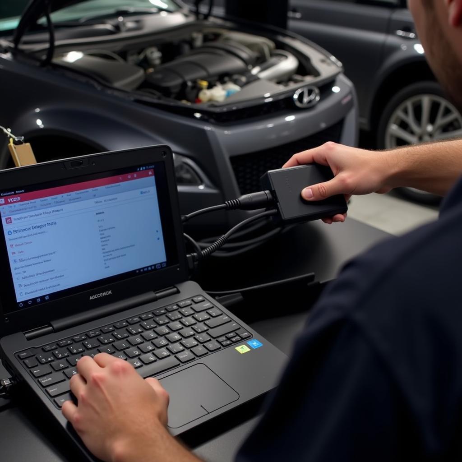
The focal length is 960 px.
I'm wondering how far the engine cover located at 201,66 is from pixel 156,136. No need to be exact. Tell me briefly.
~0.7 m

Between pixel 205,310 and the engine bay located at 197,68, how much farther out is the latter? No need to be exact. Tell me briefly.
Roughly 1.7 m farther from the camera.

What's the camera's distance to the engine cover? No need to be exact. Tell me briefly.
Somewhere near 4.1 m.

Which is nearest the camera out of pixel 113,40 and pixel 278,156? Tell me briefly.
pixel 278,156

